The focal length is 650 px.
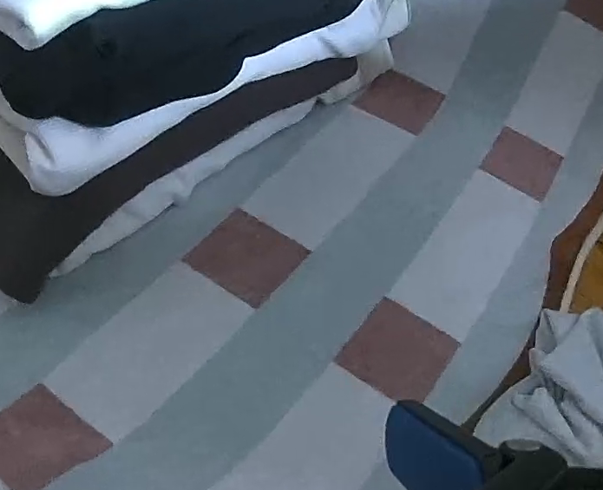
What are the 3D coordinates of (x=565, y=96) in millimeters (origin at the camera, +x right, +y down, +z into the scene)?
(262, -144, 596)

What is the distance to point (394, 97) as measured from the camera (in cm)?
61.0

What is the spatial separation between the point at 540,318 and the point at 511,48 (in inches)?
10.73

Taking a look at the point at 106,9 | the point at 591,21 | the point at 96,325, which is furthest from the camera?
the point at 591,21

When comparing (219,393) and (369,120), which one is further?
(369,120)

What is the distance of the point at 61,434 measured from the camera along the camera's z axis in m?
0.381

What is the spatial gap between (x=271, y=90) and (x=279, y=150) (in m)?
0.070

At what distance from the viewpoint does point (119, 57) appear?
1.186 feet

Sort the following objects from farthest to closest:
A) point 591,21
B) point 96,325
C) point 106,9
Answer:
point 591,21
point 96,325
point 106,9

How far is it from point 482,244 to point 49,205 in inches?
13.14

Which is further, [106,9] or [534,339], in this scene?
[534,339]

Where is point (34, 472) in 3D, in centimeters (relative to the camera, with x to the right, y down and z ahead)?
(-16.1, 14.1, 36.3)

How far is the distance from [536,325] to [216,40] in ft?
0.999

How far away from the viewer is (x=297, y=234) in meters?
0.504

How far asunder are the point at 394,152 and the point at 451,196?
6.5 cm

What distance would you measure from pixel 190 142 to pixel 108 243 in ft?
0.317

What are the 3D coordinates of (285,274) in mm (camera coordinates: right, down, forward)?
(-11, 21, 480)

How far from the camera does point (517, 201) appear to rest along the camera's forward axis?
0.548 meters

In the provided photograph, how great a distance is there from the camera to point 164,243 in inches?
19.15

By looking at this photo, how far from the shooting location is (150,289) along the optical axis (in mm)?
459

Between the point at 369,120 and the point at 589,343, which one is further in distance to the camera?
the point at 369,120

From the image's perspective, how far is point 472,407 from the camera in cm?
42.8

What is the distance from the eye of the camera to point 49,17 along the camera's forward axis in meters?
0.324
